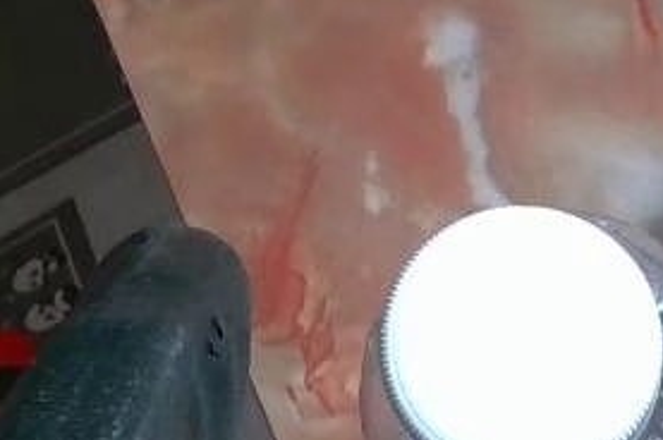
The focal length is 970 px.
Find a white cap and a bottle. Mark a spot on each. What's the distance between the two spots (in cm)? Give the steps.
White cap: pixel (522, 333), depth: about 9.3 cm
Bottle: pixel (554, 376), depth: about 9.1 cm
Gap across the image: about 0.5 cm
Depth gap = 9.3 - 9.1 = 0.2 cm
Straight-line distance = sqrt(gap across the image^2 + depth gap^2) = sqrt(0.5^2 + 0.2^2) = 0.5 cm
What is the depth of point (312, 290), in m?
0.249
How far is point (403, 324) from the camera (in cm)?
9.7
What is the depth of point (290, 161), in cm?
26.1
